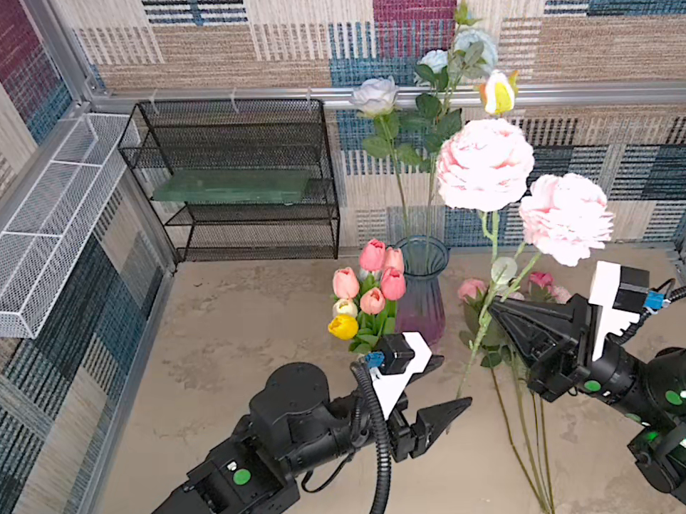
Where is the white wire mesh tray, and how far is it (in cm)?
(24, 276), 73.1 cm
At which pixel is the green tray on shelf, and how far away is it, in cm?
(206, 185), 99.4 cm
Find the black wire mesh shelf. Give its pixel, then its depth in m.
(224, 177), 1.077 m
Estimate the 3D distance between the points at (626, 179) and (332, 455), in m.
0.902
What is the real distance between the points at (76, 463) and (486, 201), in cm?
87.3
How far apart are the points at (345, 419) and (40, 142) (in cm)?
70.1
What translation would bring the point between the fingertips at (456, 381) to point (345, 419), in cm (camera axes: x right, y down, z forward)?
-11.8, 2.9, -7.2
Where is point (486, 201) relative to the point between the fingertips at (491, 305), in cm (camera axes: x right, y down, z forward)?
-2.3, -8.2, -11.9
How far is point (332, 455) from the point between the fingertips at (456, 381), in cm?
16.4
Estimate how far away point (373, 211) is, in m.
1.192
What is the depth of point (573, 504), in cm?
87.7
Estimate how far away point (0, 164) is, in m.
0.764
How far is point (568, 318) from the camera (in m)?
0.529
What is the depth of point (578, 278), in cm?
119.7
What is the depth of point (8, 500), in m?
0.770
